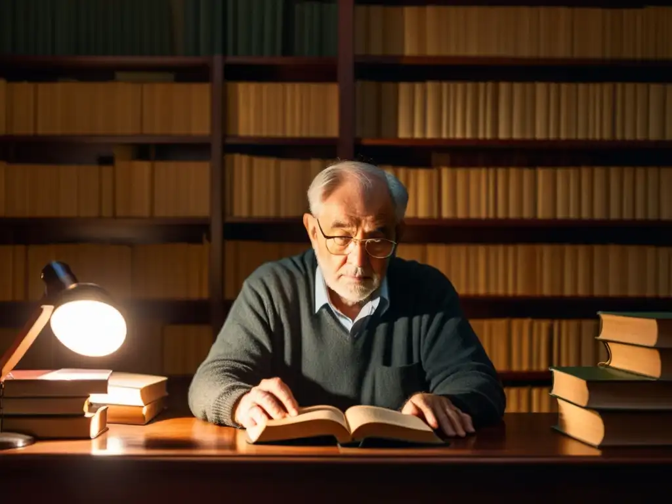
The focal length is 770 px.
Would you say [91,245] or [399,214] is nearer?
[399,214]

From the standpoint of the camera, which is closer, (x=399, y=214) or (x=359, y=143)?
(x=399, y=214)

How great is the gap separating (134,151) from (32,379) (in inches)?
83.5

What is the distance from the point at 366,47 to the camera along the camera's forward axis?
3.16 m

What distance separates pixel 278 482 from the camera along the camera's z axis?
3.83 ft

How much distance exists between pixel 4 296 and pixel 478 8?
2282 mm

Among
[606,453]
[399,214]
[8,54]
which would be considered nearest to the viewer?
[606,453]

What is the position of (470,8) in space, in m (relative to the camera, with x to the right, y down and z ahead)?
(0.55, -1.00, 3.14)

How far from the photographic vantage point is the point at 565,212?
3162 mm

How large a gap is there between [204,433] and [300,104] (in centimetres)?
203

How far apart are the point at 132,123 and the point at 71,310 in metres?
1.98

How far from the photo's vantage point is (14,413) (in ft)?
4.27

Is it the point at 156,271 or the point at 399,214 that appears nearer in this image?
the point at 399,214

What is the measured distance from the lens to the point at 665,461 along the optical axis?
1174mm

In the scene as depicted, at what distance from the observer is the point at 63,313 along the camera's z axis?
4.38 ft

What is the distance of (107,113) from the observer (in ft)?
10.4

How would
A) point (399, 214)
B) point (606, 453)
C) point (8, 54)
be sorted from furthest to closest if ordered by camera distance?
point (8, 54) > point (399, 214) > point (606, 453)

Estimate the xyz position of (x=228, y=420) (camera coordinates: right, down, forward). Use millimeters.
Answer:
(-202, 318, 1442)

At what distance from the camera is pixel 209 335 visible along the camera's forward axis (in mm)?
3203

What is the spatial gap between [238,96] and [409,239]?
3.21 feet

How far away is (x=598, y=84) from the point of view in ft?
10.3

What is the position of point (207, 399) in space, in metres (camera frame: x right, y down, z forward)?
(-0.25, 0.29, 1.49)

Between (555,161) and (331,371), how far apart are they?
2027 millimetres
